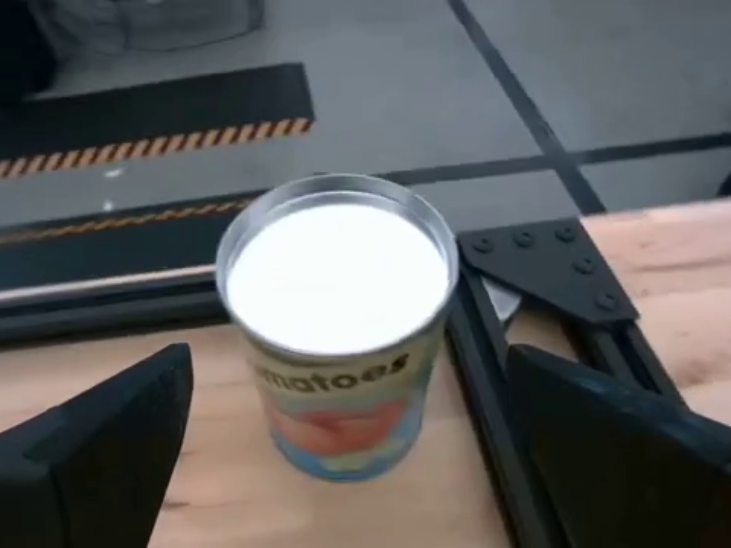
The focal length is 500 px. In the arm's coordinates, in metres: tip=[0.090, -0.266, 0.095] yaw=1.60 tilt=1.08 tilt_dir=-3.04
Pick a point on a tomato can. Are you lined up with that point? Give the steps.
Tomato can: pixel (338, 343)
Going straight down, the gripper lands at: (375, 506)
Error right in the image: about -0.005 m
Error up in the image: about 0.011 m
Image right, in the arm's axes = (cos(yaw), sin(yaw)) = (cos(1.60), sin(1.60)) = (-0.029, 1.000)
Image up, in the arm's axes = (-sin(yaw), cos(yaw)) = (-1.000, -0.029)
Move = error right * image right + error up * image up = -0.005 * (-0.029, 1.000) + 0.011 * (-1.000, -0.029) = (-0.011, -0.005) m
Target = tip + move = (0.090, -0.266) + (-0.011, -0.005) = (0.079, -0.271) m
Distance to move = sqrt((-0.011)^2 + (-0.005)^2) = 0.012 m
Lined up (within 0.02 m)? 0.012 < 0.02, so yes
